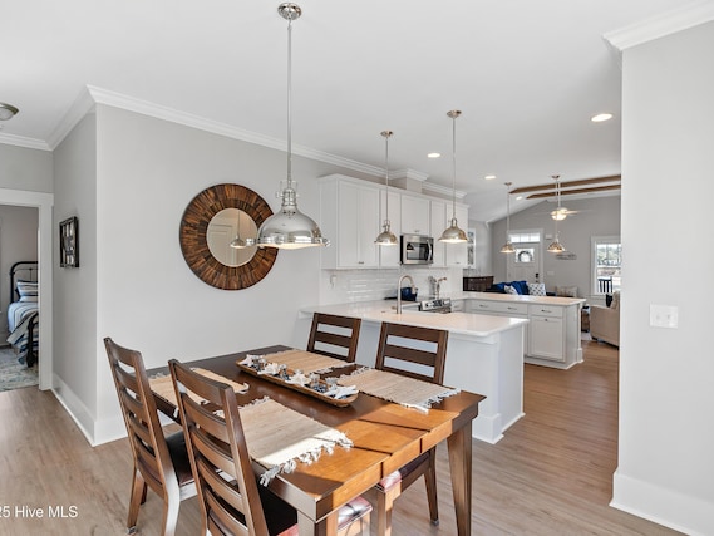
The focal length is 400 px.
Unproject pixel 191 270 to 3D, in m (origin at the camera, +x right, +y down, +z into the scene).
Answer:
(-1.43, 0.02, 3.53)

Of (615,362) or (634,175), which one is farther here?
(615,362)

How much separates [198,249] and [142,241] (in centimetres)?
45

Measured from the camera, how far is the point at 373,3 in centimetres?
195

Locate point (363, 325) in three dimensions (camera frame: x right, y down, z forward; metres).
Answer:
(0.07, 0.57, 3.99)

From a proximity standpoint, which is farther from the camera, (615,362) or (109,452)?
(615,362)

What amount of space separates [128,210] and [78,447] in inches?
70.9

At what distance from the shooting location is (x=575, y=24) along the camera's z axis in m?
2.10

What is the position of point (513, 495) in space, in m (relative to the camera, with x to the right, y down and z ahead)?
(0.93, 1.35, 2.37)

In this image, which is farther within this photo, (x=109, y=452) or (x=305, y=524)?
(x=109, y=452)

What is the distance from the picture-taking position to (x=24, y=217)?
21.7 feet

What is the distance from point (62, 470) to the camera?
272 cm

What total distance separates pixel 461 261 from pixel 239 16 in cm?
511

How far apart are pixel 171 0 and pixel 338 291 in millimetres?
3401

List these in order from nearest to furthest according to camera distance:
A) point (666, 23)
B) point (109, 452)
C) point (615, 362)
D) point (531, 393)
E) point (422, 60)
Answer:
point (666, 23), point (422, 60), point (109, 452), point (531, 393), point (615, 362)

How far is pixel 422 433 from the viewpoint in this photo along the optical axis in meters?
1.52

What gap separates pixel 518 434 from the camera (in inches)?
126

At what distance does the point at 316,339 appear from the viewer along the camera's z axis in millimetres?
2859

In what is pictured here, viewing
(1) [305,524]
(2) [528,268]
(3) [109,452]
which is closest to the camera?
(1) [305,524]

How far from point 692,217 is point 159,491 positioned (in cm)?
283

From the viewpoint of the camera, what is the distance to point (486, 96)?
301 cm

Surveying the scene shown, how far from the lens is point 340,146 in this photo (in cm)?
433

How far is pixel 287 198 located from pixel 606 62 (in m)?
2.18
